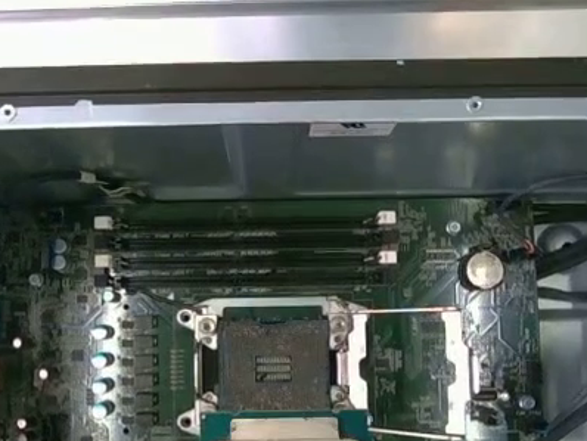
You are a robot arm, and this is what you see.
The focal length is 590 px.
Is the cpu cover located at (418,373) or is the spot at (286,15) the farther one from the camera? The spot at (286,15) lies farther out.
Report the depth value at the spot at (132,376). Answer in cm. It's roughly 30.2 cm from the lens.
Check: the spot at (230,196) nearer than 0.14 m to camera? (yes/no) No.
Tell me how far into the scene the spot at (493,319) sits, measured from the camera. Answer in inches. Depth: 12.6 in.
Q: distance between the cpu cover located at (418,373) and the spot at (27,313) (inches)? Close to 8.4 in.
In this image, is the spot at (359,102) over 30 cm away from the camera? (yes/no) No.
